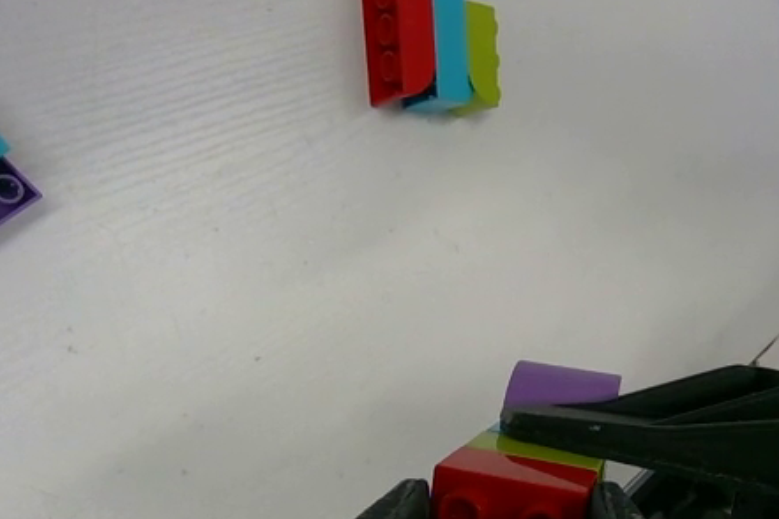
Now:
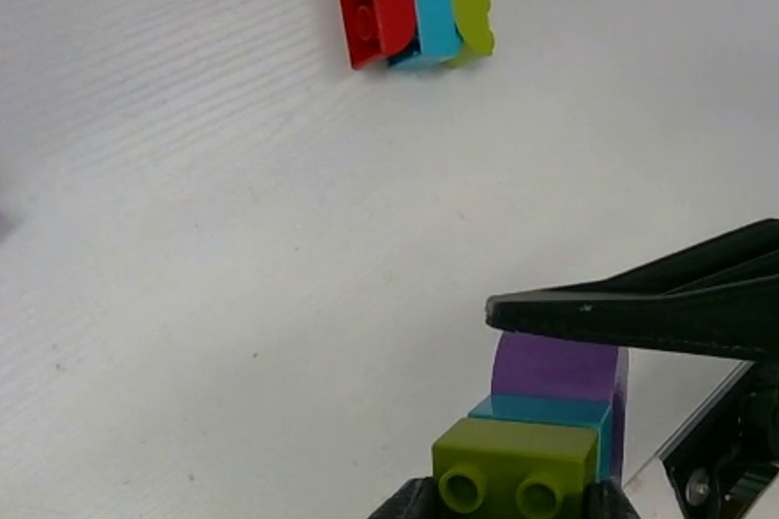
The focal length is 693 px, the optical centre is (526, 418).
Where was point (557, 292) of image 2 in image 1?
moved
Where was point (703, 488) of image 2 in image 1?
out of view
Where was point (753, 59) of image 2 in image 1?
[717, 140]
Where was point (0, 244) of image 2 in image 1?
[35, 225]
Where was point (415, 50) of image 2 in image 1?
[432, 94]
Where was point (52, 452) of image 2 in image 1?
[53, 433]
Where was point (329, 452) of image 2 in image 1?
[317, 461]
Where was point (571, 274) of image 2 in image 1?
[551, 314]
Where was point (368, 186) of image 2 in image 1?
[375, 212]
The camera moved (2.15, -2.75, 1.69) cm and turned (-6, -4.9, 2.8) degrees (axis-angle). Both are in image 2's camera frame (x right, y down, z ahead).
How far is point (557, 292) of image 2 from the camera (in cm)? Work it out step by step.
In image 1: it moved, so can't triangulate
Depth ≈ 15.4 cm
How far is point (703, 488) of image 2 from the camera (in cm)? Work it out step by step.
In image 1: out of view, so can't triangulate
Depth ≈ 53.1 cm
